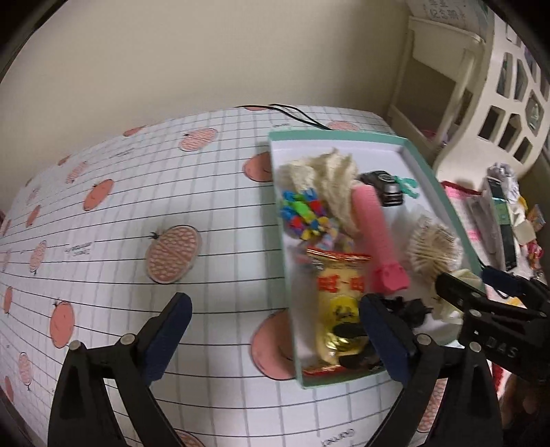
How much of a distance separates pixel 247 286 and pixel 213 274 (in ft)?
0.116

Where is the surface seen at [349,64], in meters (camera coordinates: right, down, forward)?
(0.172, -0.397, 0.341)

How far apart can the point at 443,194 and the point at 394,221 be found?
0.097 metres

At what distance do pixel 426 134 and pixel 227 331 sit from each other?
22.68 inches

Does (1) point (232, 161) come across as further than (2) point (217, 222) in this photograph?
Yes

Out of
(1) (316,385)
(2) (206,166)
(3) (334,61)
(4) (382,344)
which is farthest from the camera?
(3) (334,61)

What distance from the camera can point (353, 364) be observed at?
0.385ft

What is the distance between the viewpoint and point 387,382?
13.6 cm

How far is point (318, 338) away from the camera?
0.457 ft

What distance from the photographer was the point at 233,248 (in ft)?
0.683

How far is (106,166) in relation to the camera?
296 millimetres

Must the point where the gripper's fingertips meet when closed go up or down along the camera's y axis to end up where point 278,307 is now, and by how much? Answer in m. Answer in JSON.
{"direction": "down", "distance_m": 0.027}

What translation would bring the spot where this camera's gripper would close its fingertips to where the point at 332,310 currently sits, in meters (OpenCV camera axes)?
(0.042, 0.018, 0.011)

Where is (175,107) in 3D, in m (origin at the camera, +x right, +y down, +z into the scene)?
(-0.241, -0.317, 0.403)

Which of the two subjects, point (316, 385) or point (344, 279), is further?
point (344, 279)

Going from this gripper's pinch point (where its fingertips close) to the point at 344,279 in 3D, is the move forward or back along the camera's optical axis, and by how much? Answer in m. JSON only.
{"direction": "forward", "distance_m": 0.020}

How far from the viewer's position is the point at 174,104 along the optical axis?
1.296ft

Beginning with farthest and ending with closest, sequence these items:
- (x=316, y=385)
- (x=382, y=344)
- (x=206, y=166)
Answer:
(x=206, y=166), (x=316, y=385), (x=382, y=344)

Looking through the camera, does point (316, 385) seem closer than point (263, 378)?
Yes

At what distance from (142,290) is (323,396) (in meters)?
0.198

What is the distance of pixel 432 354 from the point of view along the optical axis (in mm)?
53

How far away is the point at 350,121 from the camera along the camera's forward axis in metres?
0.351

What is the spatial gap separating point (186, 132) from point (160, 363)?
380mm

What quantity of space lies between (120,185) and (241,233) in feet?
0.753

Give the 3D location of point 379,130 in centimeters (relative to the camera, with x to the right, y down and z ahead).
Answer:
(20.7, -20.8, 34.0)

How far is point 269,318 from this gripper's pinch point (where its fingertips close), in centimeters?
5.5

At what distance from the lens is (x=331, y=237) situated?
0.589ft
